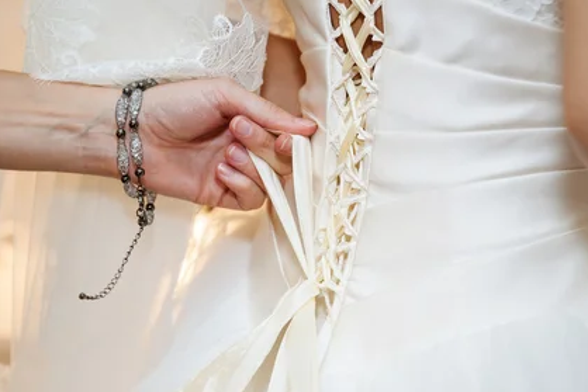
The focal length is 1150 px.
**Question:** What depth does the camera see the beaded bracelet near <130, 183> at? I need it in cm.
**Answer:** 79.8 cm

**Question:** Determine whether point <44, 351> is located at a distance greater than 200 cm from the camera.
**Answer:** no

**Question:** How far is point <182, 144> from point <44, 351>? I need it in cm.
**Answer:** 17.6 cm

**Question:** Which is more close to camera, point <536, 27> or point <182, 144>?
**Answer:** point <536, 27>

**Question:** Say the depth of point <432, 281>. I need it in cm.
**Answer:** 69.0 cm

